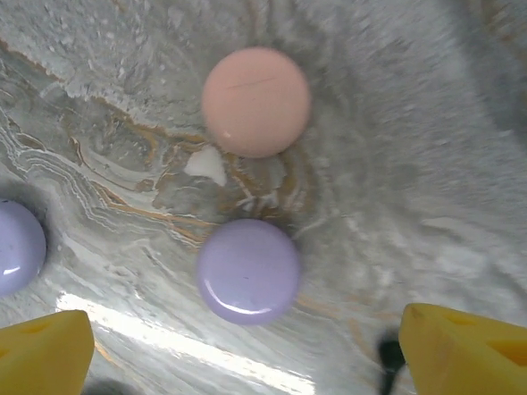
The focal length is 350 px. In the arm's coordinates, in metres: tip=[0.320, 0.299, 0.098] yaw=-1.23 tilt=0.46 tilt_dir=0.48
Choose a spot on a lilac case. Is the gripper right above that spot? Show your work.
Lilac case: pixel (247, 270)
Spot straight below the gripper: (256, 271)
Offset right in the image ≈ -0.003 m
Offset up in the image ≈ 0.000 m
Image right, in the arm's axes = (cos(yaw), sin(yaw)) = (cos(-1.23), sin(-1.23)) = (0.334, -0.942)
Image up, in the arm's axes = (-sin(yaw), cos(yaw)) = (0.942, 0.334)
Move = offset right · image right + offset up · image up = -0.003 · (0.334, -0.942) + 0.000 · (0.942, 0.334) = (-0.001, 0.003) m
New position = tip + move = (0.320, 0.299) + (-0.001, 0.003) = (0.319, 0.302) m
Length of the move = √((-0.001)² + 0.003²) = 0.003 m
Lined up (within 0.02 m)? 0.003 < 0.02, so yes
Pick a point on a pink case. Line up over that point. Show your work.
Pink case: pixel (255, 102)
Spot straight below the gripper: (256, 271)
Offset right in the image ≈ 0.001 m
Offset up in the image ≈ 0.074 m
Image right, in the arm's axes = (cos(yaw), sin(yaw)) = (cos(-1.23), sin(-1.23)) = (0.334, -0.942)
Image up, in the arm's axes = (-sin(yaw), cos(yaw)) = (0.942, 0.334)
Move = offset right · image right + offset up · image up = 0.001 · (0.334, -0.942) + 0.074 · (0.942, 0.334) = (0.070, 0.024) m
New position = tip + move = (0.320, 0.299) + (0.070, 0.024) = (0.390, 0.323) m
Length of the move = √(0.070² + 0.024²) = 0.074 m
Lined up before the move (within 0.02 m)? 0.074 ≥ 0.02, so no
